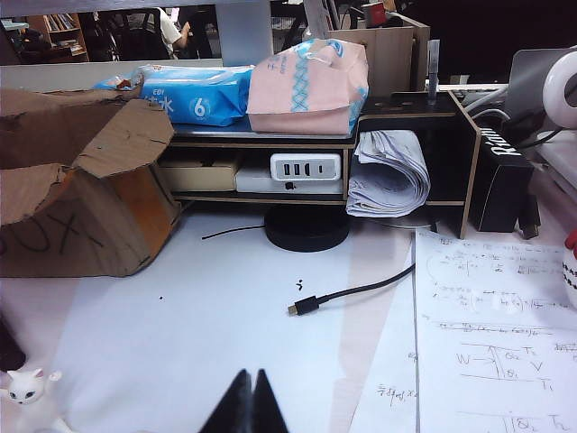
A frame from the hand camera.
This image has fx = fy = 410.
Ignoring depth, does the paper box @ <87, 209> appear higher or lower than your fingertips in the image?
Higher
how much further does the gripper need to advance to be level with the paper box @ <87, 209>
Roughly 9 in
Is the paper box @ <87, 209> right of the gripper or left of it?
Left
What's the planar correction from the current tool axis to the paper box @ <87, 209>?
7 in to the left and 4 in down
